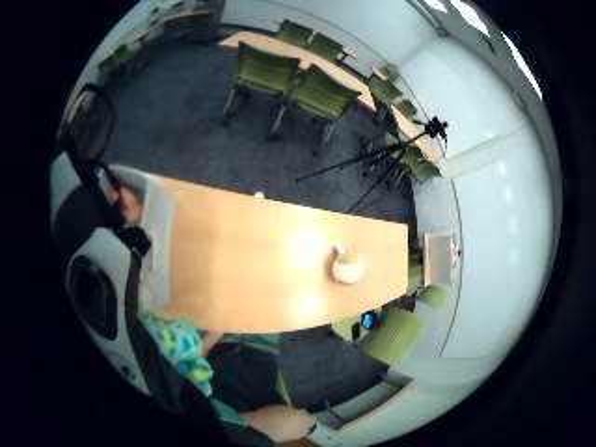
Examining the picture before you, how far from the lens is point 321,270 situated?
49.1 cm

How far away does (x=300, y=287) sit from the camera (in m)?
0.451

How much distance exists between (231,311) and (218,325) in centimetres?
7.0

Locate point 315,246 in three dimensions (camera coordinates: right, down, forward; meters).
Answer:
(0.048, 0.116, 0.505)

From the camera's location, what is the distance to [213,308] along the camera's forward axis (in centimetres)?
33.4

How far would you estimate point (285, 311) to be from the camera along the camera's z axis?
1.359ft

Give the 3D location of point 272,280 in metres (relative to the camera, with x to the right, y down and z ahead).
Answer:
(-0.096, 0.211, 0.424)

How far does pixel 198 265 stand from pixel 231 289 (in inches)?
4.98

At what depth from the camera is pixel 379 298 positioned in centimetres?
57.4

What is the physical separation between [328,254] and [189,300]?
50.9 cm

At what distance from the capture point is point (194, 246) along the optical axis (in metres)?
0.353

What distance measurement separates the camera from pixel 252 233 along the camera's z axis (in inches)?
16.96

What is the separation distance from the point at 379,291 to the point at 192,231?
81.4cm

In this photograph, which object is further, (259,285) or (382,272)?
(382,272)

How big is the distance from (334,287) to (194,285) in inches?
19.12

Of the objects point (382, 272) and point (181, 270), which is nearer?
point (181, 270)

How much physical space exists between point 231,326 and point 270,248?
29.8cm

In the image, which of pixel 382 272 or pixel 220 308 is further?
pixel 382 272

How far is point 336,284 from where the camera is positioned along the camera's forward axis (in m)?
0.504

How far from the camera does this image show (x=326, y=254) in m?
0.514

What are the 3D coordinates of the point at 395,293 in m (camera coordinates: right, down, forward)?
(0.523, 0.440, 0.628)
